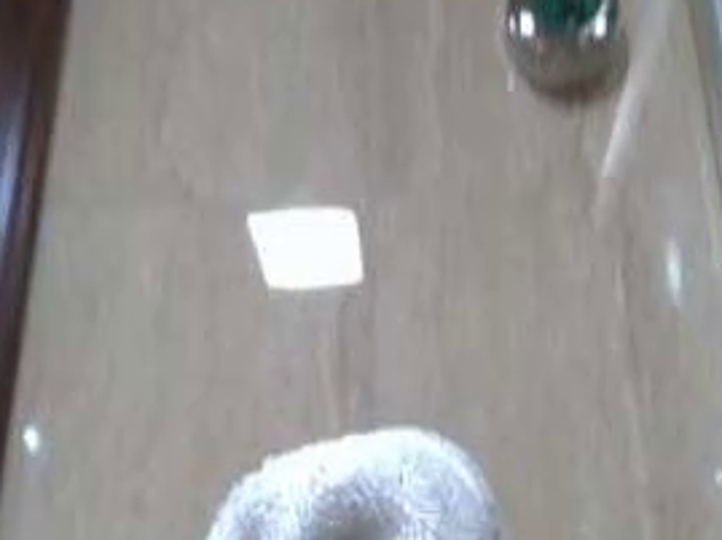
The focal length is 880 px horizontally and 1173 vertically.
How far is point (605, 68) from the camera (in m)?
0.658
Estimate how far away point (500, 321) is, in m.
0.605
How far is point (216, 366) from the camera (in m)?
0.605
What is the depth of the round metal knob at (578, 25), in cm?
64.5
